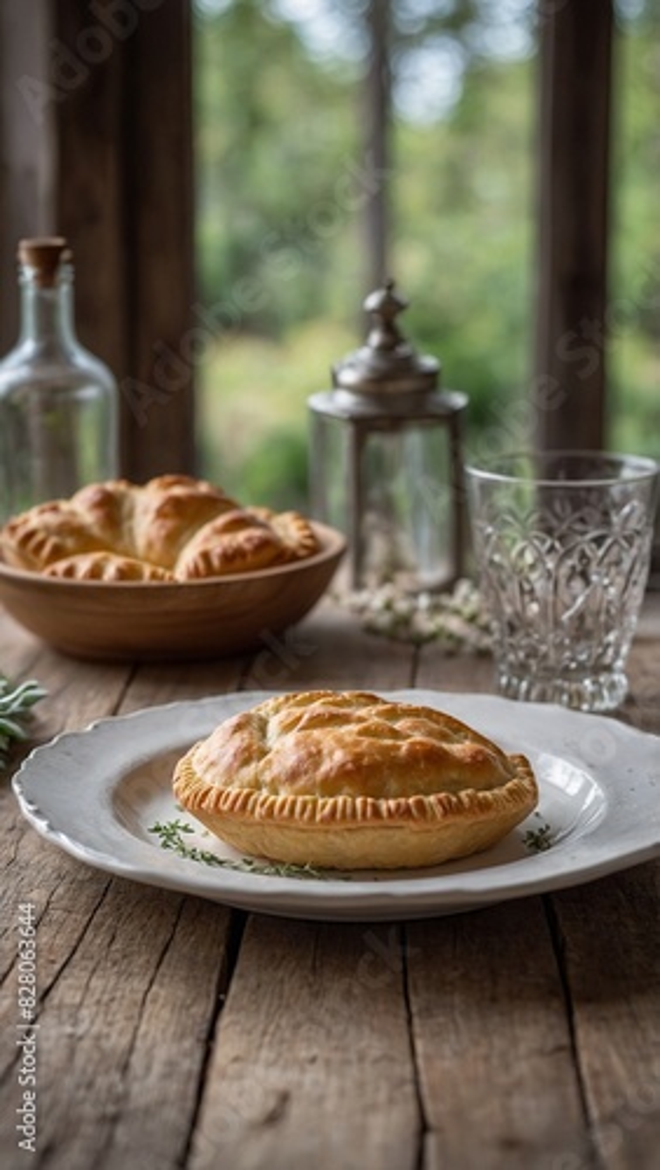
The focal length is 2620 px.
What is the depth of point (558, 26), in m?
1.815
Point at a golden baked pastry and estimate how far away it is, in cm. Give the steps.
Pixel: (352, 785)
Edge pixels: (174, 775), (534, 794)
Size in the image = √((534 - 174)² + (794 - 775)²) = 361 px
Physical size ≈ 14.9 cm
Depth = focal length × physical size / size in the image = 2620 × 14.9 / 361 = 108.1 cm
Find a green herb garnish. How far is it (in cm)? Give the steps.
Pixel: (221, 862)
Edge pixels: (150, 831), (326, 881)
Size in the image = √((326 - 150)² + (881 - 831)²) = 183 px
Physical size ≈ 7.9 cm
Depth = focal length × physical size / size in the image = 2620 × 7.9 / 183 = 113.1 cm
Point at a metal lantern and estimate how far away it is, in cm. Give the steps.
Pixel: (389, 459)
Edge pixels: (373, 293), (403, 588)
Size in the image = √((403 - 373)² + (588 - 293)²) = 297 px
Physical size ≈ 18.7 cm
Depth = focal length × physical size / size in the image = 2620 × 18.7 / 297 = 165.0 cm
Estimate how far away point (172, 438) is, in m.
1.986
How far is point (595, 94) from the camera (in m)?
1.828
